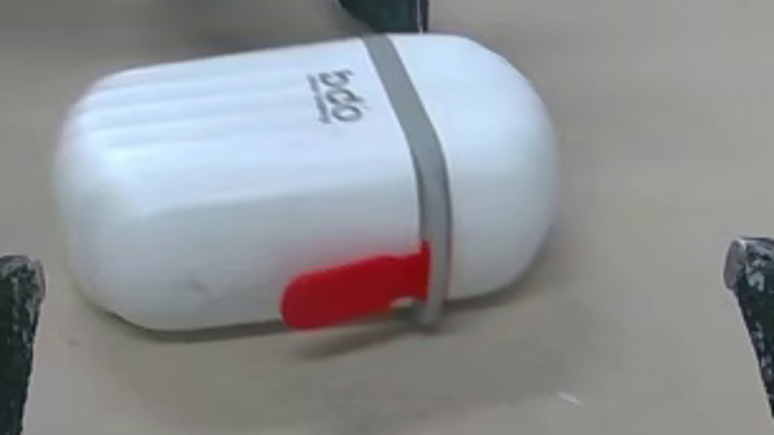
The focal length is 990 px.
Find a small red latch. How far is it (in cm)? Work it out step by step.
Location: (365, 287)
Edges: (283, 308), (428, 273)
Apparent span = √((428 - 283)² + (308 - 273)²) = 149 px
Actual span ≈ 3.0 cm
Distance from the camera = focal length · actual span / apparent span = 990 · 3.0 / 149 = 19.9 cm
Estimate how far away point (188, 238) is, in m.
0.19
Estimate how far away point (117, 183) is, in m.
0.19
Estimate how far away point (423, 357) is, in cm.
20.1
